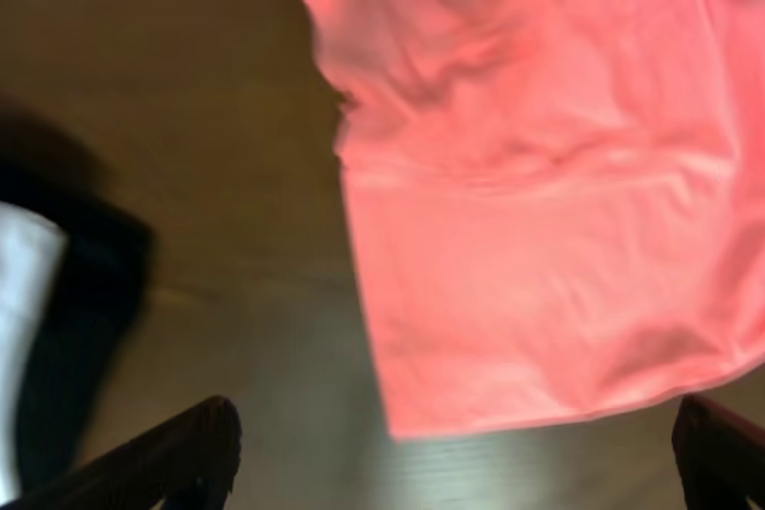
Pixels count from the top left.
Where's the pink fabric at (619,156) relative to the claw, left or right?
right

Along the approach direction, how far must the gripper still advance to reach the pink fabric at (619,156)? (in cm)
26.7

